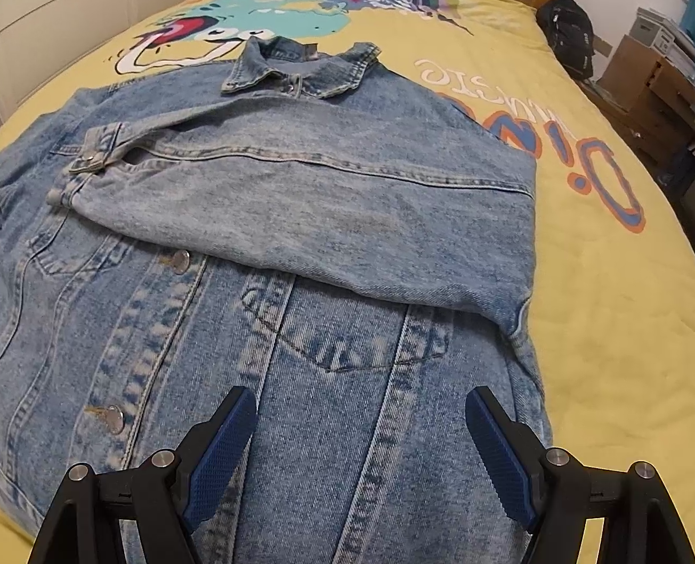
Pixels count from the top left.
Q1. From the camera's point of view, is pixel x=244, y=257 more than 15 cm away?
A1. yes

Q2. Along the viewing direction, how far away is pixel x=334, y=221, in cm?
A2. 21.3 cm, roughly.

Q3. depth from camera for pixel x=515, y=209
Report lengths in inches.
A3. 8.6 in.

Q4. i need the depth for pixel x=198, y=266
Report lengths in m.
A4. Maybe 0.192 m.

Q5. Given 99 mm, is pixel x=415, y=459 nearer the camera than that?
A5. no

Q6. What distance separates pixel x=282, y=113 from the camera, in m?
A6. Approximately 0.271 m.

